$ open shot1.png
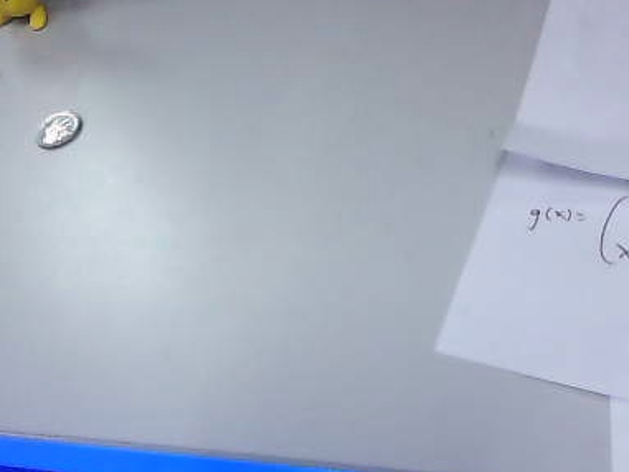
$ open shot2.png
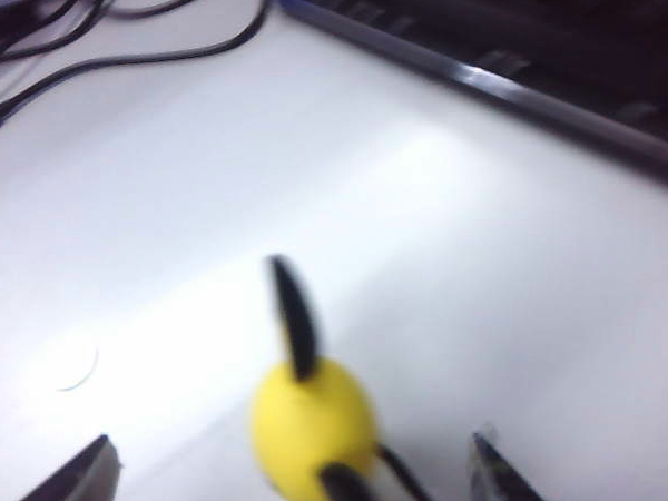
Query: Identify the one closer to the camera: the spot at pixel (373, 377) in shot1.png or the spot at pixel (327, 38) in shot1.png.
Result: The spot at pixel (373, 377) in shot1.png
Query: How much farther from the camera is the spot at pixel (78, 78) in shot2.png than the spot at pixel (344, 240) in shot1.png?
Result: 62 millimetres
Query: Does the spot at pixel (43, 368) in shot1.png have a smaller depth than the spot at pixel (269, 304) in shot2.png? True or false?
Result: False
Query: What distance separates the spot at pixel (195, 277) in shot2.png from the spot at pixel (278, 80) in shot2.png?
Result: Approximately 109 millimetres
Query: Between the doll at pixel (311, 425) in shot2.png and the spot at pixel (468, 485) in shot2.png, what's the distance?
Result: Approximately 54 millimetres
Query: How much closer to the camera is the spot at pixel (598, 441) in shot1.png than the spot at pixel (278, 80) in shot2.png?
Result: 75 millimetres
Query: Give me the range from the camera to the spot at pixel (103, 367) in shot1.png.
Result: Approximately 211 millimetres
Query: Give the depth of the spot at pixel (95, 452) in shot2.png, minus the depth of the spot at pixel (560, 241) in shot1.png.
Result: -115 millimetres
